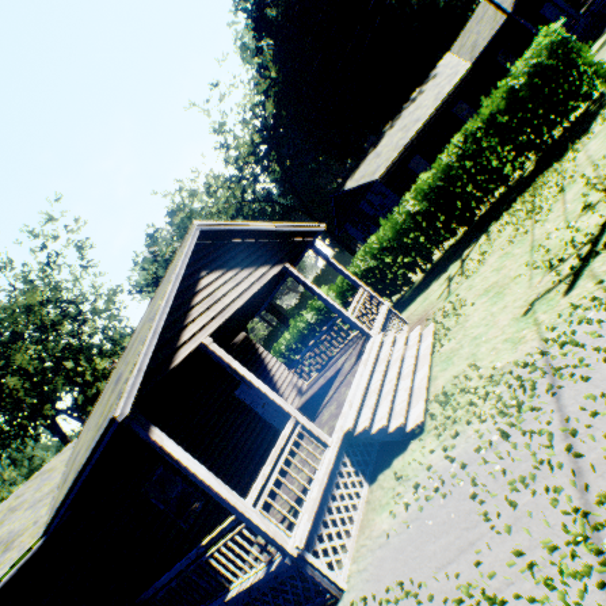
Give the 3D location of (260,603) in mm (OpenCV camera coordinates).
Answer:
(-785, 5456, 7649)

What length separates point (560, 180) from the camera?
12430 millimetres

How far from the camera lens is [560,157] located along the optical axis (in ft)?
46.1

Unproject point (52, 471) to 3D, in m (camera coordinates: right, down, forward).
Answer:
(-7.97, 5.33, 13.04)

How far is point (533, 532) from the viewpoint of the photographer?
15.4 ft

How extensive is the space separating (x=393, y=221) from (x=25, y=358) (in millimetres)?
26513

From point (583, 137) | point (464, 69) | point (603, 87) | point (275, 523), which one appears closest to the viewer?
point (275, 523)

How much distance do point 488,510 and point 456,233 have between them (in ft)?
44.2

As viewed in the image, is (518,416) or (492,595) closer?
(492,595)

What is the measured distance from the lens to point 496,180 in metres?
16.8

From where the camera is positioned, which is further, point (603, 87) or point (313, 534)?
point (603, 87)

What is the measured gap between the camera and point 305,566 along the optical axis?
6.78 meters

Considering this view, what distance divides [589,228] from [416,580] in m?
7.19

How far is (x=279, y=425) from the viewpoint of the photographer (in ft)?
50.9

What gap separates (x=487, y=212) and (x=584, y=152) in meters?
4.97

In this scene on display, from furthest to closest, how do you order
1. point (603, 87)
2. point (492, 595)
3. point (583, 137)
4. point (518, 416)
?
point (603, 87) → point (583, 137) → point (518, 416) → point (492, 595)

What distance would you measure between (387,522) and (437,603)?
2.19 meters

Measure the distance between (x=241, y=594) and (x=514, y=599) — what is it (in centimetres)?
493

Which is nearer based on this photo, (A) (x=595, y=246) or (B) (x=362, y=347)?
(A) (x=595, y=246)

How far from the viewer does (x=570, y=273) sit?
26.8 ft

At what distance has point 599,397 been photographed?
532 centimetres

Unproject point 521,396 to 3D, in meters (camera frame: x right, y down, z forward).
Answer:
(3.21, 1.40, 6.66)

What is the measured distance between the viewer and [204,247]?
11.3 m
